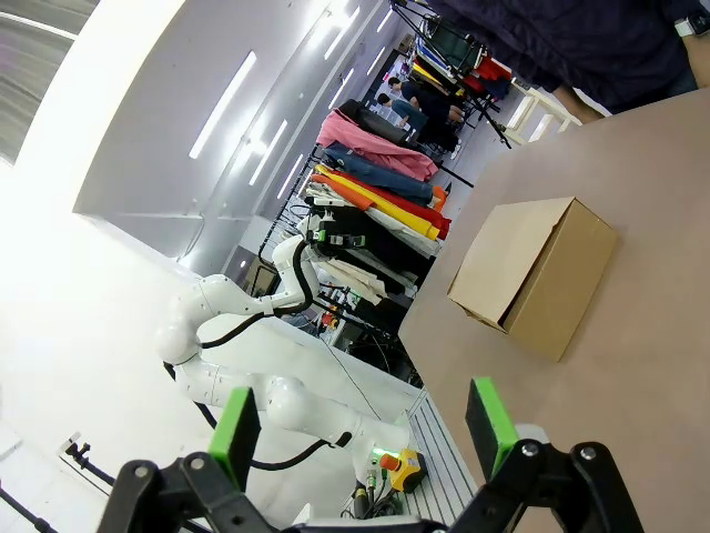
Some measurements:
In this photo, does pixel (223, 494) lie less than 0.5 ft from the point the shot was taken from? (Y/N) Y
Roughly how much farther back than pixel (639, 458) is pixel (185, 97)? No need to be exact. approx. 8 ft
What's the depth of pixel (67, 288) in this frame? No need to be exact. approx. 6 ft
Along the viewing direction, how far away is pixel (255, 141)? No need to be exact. approx. 15 ft
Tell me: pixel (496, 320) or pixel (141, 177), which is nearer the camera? pixel (496, 320)
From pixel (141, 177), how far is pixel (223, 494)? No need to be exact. approx. 10 ft
